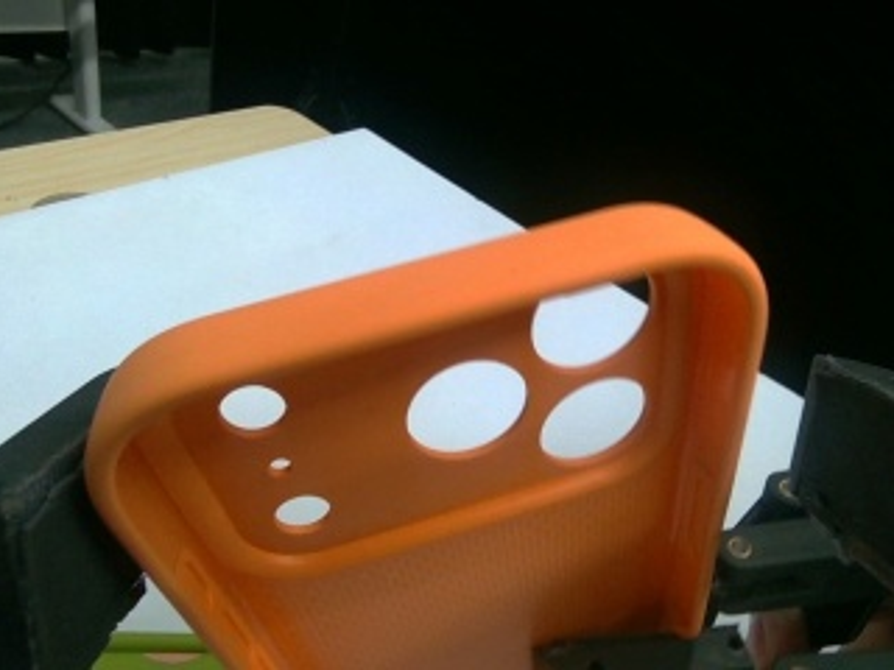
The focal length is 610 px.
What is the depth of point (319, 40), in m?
1.452
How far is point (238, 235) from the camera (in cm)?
36.5
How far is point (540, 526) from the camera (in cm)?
8.6
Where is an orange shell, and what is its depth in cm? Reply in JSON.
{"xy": [437, 462], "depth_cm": 7.8}
